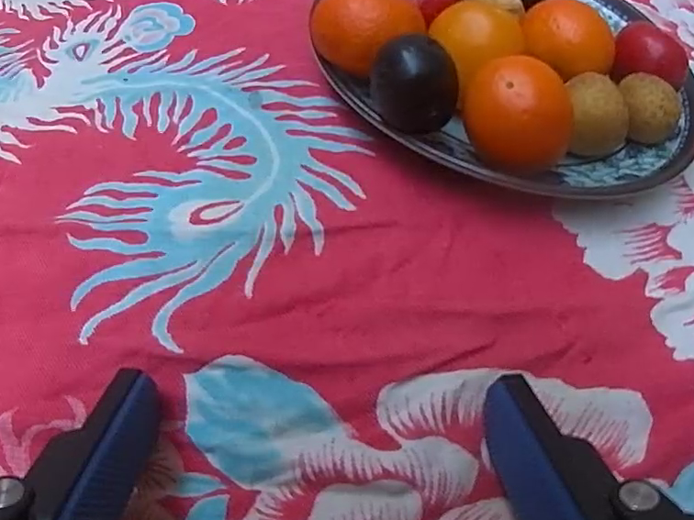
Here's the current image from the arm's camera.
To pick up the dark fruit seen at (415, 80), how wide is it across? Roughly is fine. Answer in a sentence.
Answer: The breadth of the dark fruit seen at (415, 80) is about 2 centimeters.
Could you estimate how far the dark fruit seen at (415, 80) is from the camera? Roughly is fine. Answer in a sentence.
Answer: The dark fruit seen at (415, 80) lies at roughly 14 centimeters from the camera.
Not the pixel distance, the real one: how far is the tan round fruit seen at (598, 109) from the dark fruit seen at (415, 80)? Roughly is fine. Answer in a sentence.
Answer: The Euclidean distance from the tan round fruit seen at (598, 109) to the dark fruit seen at (415, 80) measures 6 centimeters.
